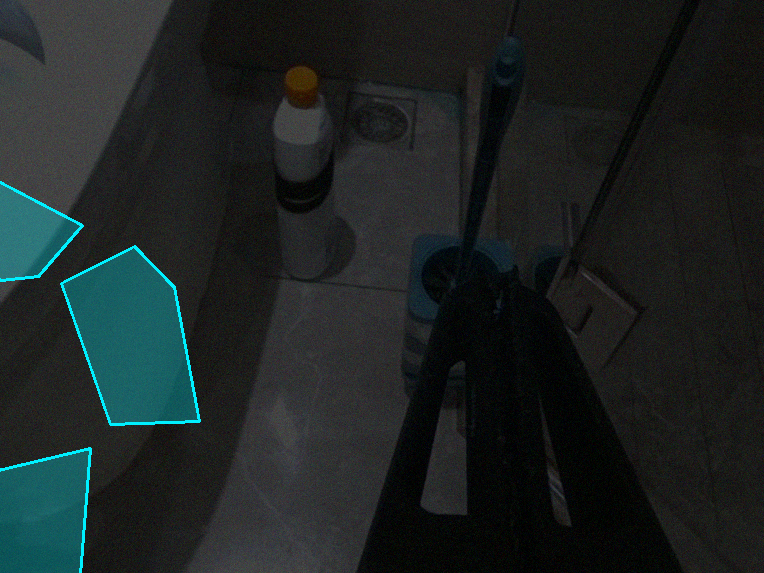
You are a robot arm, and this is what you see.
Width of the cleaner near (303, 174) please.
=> about 6.2 centimeters
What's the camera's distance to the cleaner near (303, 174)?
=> about 72.4 centimeters
